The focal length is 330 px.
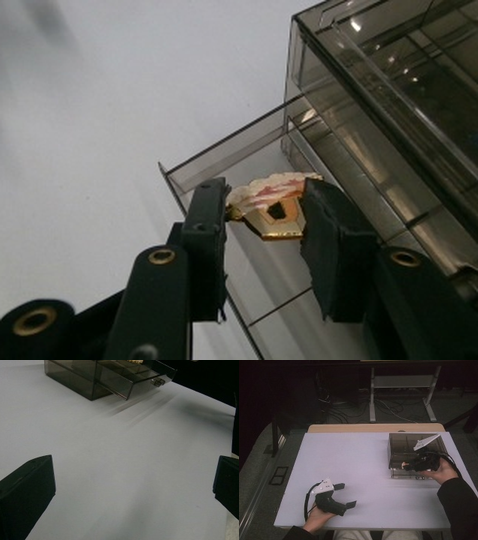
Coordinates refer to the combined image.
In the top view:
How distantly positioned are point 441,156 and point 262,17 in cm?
21.2

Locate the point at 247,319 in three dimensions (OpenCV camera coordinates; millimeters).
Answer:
(4, 77, 178)

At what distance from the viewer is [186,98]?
238mm

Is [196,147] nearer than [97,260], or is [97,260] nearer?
[97,260]

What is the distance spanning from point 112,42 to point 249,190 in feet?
0.770

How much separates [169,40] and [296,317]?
224 millimetres

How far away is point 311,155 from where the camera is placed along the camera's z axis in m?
0.202

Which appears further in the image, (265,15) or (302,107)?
(265,15)

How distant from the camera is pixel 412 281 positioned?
6.1 cm

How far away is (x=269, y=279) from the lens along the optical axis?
184 millimetres

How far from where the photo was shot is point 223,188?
0.310 feet

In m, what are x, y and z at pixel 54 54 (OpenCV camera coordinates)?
(-0.156, -0.105, 0.269)

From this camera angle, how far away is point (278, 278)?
7.24 inches

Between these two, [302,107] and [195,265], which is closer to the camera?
[195,265]

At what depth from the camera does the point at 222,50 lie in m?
0.252

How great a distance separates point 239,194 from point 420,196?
59mm

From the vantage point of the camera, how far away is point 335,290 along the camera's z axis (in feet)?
0.240
